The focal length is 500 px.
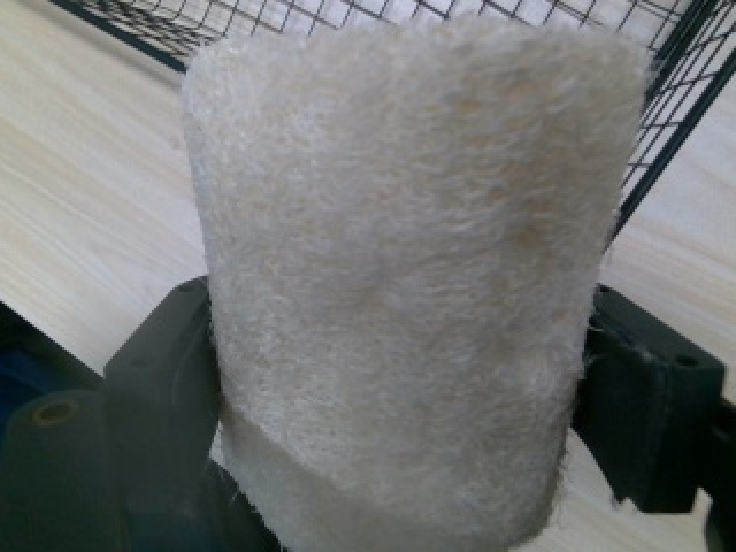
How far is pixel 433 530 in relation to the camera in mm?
74

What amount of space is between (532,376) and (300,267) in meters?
0.034

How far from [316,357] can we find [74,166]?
0.273 m

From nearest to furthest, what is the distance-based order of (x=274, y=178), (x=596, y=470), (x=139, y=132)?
(x=274, y=178) < (x=596, y=470) < (x=139, y=132)

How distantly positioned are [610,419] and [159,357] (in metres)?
0.070

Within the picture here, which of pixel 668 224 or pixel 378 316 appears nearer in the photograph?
pixel 378 316

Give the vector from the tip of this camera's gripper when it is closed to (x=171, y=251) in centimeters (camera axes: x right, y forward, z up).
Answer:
(-11.1, 15.6, 2.2)

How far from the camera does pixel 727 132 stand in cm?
19.6

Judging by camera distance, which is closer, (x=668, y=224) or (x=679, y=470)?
(x=679, y=470)

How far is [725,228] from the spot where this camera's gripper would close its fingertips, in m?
0.166

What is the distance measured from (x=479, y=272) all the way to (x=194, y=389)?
0.046 m

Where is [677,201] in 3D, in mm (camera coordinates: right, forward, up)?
(123, 204, 30)

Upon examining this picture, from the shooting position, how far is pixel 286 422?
0.072m

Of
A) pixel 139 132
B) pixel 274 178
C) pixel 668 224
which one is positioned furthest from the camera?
pixel 139 132

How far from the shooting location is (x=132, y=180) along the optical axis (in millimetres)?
266

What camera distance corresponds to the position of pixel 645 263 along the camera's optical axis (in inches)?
8.33

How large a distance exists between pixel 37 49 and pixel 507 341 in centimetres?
31.4

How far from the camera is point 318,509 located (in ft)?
0.246

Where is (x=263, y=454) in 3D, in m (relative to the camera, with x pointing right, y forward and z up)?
(-0.016, 0.077, -0.028)

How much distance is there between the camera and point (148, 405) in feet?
0.213

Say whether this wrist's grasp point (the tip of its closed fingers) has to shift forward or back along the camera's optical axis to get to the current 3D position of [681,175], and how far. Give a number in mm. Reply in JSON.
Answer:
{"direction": "forward", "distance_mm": 90}

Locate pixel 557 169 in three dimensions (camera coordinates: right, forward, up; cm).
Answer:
(2.1, 5.6, 1.2)

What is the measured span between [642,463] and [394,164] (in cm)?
5.7

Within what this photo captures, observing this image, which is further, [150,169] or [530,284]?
[150,169]

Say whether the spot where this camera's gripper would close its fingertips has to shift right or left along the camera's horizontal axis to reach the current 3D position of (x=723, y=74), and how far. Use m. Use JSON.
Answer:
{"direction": "right", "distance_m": 0.085}

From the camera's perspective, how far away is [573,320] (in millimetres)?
69

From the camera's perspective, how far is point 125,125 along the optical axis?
261 mm
